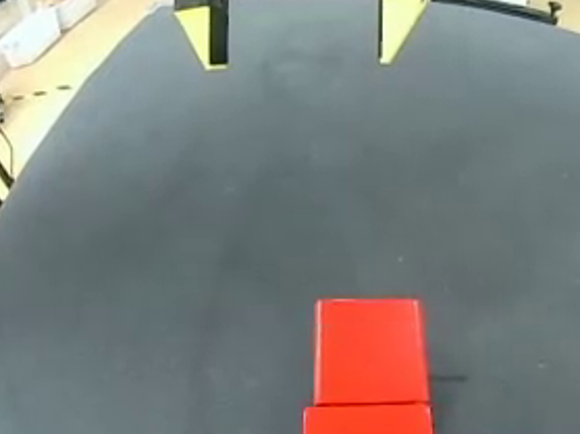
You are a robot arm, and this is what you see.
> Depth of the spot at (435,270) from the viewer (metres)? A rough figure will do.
I'd estimate 0.26 m.
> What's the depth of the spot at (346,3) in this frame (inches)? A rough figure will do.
Somewhere near 21 in.
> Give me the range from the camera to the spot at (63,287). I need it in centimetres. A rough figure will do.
It's 28 cm away.
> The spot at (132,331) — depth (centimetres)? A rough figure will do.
Estimated at 26 cm.
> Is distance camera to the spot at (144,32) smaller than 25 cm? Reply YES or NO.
NO
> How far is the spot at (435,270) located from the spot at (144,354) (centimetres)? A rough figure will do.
Looks like 18 cm.
